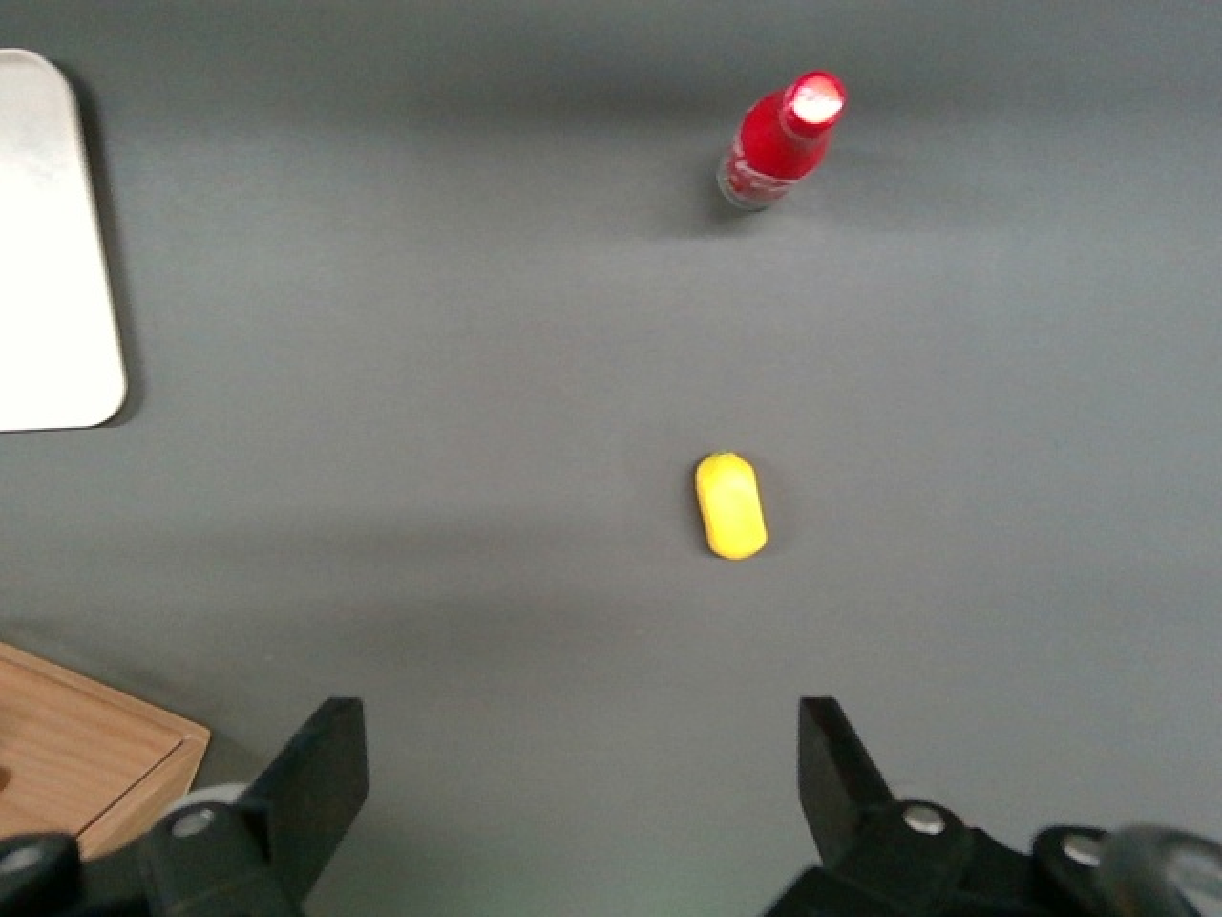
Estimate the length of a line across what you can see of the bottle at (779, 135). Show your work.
True size ~ 4.8 cm
Edge pixels: (752, 108), (813, 169)
Size in pixels = sqrt((813 - 752)**2 + (169 - 108)**2) = 86 px
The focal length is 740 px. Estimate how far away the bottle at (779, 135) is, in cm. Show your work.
Depth = focal length * true size / size in pixels = 740 * 4.8 / 86 = 41.3 cm
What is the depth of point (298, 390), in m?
0.564
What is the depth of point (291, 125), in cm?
52.8
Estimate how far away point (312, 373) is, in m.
0.561
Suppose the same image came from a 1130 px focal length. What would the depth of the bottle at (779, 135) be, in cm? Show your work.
Depth = focal length * true size / size in pixels = 1130 * 4.8 / 86 = 63.1 cm
